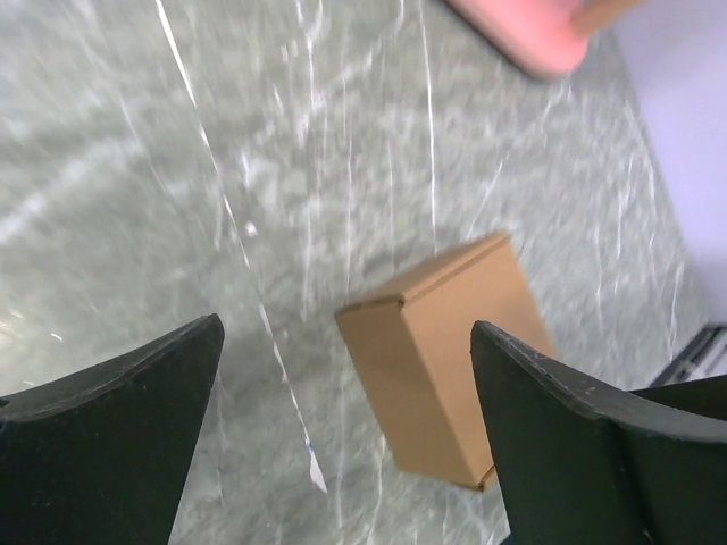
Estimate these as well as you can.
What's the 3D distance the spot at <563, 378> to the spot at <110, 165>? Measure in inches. 8.5
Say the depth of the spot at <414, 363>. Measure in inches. 9.0
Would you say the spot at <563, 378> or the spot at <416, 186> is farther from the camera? spot at <416, 186>
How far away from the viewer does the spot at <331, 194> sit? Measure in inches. 11.1
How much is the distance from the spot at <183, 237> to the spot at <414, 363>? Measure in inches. 5.3
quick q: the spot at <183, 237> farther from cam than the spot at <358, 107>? no
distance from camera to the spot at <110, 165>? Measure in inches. 8.4
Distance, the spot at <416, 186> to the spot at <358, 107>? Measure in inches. 2.7
